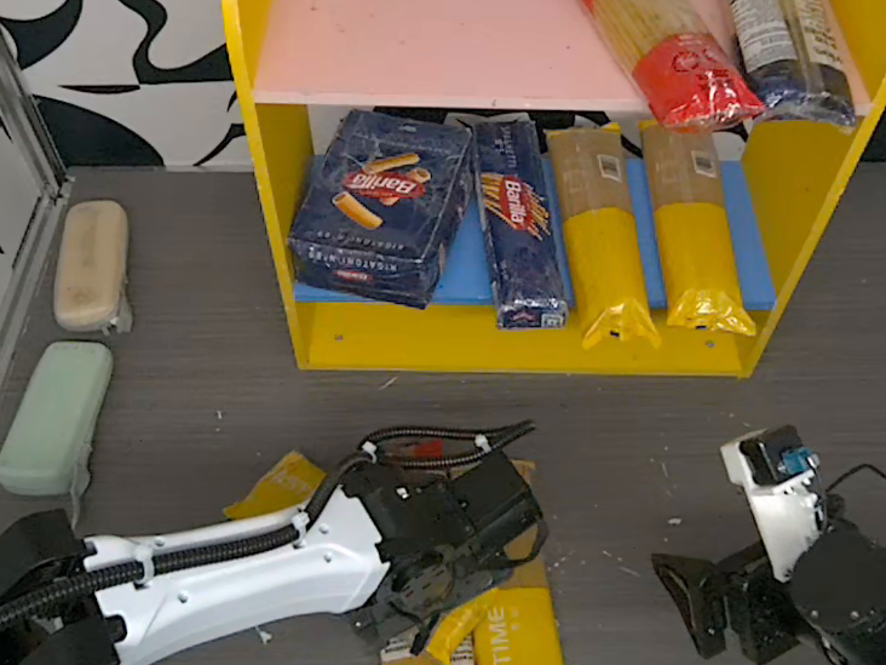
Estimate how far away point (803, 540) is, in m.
0.52
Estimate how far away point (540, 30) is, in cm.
76.9
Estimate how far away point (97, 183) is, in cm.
125.0
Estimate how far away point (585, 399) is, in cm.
101.0
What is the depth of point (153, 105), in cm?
117.9
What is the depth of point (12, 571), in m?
0.44
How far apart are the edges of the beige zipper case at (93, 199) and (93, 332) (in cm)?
17.8
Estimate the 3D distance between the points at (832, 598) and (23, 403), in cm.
81.3
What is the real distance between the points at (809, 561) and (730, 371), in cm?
54.5
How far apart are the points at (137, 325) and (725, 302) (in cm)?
65.4
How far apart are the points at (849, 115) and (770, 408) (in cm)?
41.2
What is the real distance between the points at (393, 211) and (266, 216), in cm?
13.5
